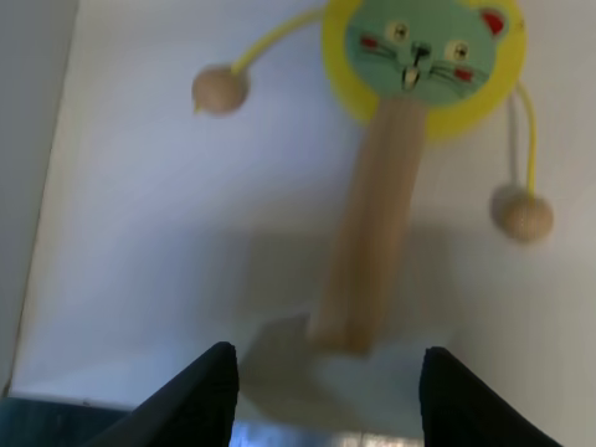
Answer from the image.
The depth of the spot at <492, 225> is 9.7 cm.
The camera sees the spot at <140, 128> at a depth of 10.7 cm.
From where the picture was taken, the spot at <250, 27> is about 10.8 cm away.
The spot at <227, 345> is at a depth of 9.4 cm.
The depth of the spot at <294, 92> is 10.5 cm.
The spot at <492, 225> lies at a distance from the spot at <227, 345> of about 7.0 cm.
